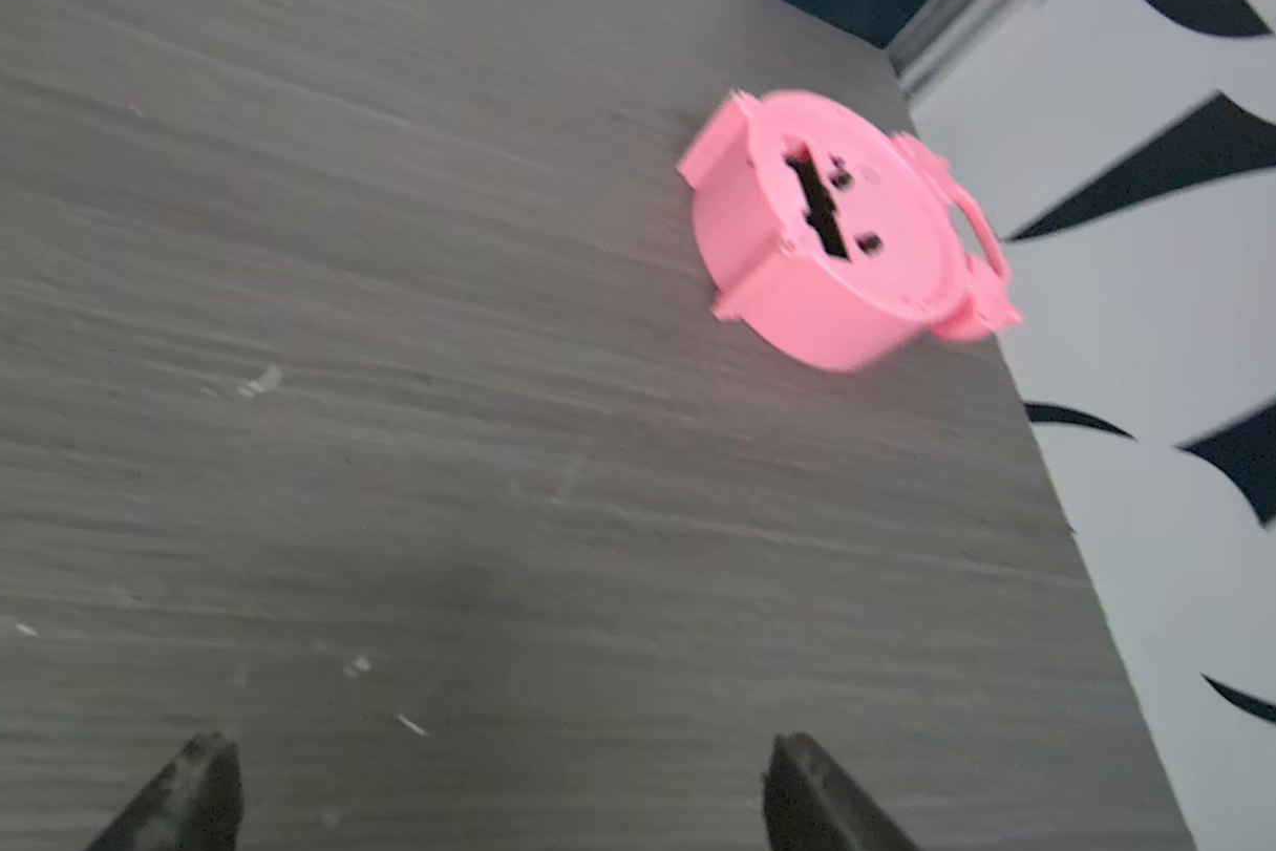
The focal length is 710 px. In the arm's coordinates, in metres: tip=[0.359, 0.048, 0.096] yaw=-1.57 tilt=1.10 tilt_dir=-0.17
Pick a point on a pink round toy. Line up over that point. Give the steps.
Pink round toy: at (845, 267)
Where the gripper would land: (444, 816)
Offset right in the image ~ 0.126 m
Offset up in the image ~ 0.161 m
Image right, in the arm's axes = (cos(yaw), sin(yaw)) = (cos(-1.57), sin(-1.57)) = (0.001, -1.000)
Image up, in the arm's axes = (-sin(yaw), cos(yaw)) = (1.000, 0.001)
Move = offset right * image right + offset up * image up = 0.126 * (0.001, -1.000) + 0.161 * (1.000, 0.001) = (0.161, -0.126) m
Target = tip + move = (0.359, 0.048) + (0.161, -0.126) = (0.520, -0.078) m
Length of the move = sqrt(0.161**2 + (-0.126)**2) = 0.204 m
Lined up before the move (within 0.02 m)? 0.204 >= 0.02, so no
